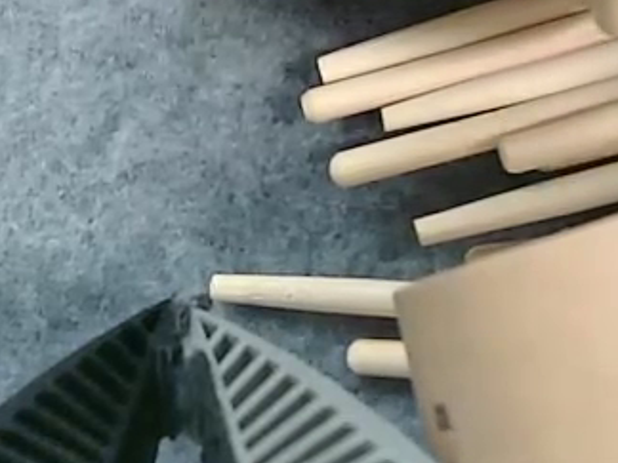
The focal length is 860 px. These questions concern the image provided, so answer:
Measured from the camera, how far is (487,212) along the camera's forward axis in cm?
13.5

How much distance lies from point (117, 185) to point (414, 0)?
0.06 meters

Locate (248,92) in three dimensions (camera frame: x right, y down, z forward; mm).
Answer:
(-10, -24, 146)

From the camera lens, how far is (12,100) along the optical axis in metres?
0.15

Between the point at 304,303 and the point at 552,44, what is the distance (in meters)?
0.06

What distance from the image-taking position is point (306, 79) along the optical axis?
0.474 feet

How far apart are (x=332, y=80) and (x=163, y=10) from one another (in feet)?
0.12

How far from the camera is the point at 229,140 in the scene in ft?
0.48

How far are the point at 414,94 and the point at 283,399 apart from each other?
5.4cm

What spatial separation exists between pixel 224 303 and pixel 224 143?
0.03 m

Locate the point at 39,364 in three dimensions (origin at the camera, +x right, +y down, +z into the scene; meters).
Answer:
(-0.047, 0.023, 0.147)

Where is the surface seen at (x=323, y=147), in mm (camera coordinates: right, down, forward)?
(2, -14, 143)

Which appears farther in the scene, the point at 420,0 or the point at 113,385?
the point at 420,0

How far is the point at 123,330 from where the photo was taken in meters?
0.12

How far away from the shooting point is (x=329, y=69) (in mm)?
137

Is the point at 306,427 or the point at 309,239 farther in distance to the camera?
the point at 309,239

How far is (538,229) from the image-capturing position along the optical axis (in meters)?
0.14

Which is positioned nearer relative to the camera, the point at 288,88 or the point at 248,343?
the point at 248,343

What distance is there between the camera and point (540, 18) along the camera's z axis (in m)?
0.14

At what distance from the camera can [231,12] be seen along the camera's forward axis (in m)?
0.15
